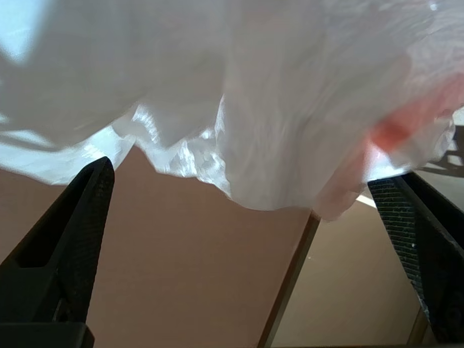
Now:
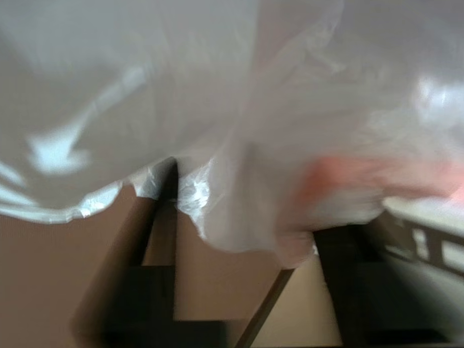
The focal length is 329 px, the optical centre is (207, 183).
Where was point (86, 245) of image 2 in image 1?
[120, 207]
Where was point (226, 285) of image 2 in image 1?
[261, 228]
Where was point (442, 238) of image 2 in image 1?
out of view
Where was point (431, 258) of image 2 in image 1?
out of view
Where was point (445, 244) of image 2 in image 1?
out of view
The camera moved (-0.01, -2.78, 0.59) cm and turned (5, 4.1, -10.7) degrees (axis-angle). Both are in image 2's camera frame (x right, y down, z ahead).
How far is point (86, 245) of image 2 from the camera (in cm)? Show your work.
Match in image 1: (120, 207)
Lens distortion: small
Corrected for the turn = (120, 207) rotated by (-5, -4.1, 10.7) degrees = (88, 217)
Parallax in y = 217 - 245 = -28 px
Pixels from centre = 217 - 183 = 34 px
Depth = (focal length * move down - pixels from centre * move ahead) / parallax = (329 * (-2.78) - 34 * 0.59) / (-28) = (-914.62 - 20.06) / (-28) = -934.68 / (-28) = 33.4 cm
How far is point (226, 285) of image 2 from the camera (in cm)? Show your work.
Match in image 1: (261, 228)
Lens distortion: small
Corrected for the turn = (261, 228) rotated by (-5, -4.1, 10.7) degrees = (226, 264)
Parallax in y = 264 - 285 = -21 px
Pixels from centre = 264 - 183 = 81 px
Depth = (focal length * move down - pixels from centre * move ahead) / parallax = (329 * (-2.78) - 81 * 0.59) / (-21) = (-914.62 - 47.79) / (-21) = -962.41 / (-21) = 45.8 cm
